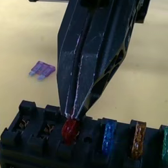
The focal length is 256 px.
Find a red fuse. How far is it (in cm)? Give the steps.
Position in the image: (70, 128)
Edge pixels: (64, 142), (75, 118)
Apparent size = sqrt((75 - 64)^2 + (142 - 118)^2) = 26 px
Actual size: about 1.3 cm
Depth = focal length * actual size / apparent size = 256 * 1.3 / 26 = 12.8 cm
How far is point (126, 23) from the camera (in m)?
0.119
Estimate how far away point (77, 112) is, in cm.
12.0
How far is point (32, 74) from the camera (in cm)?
22.8
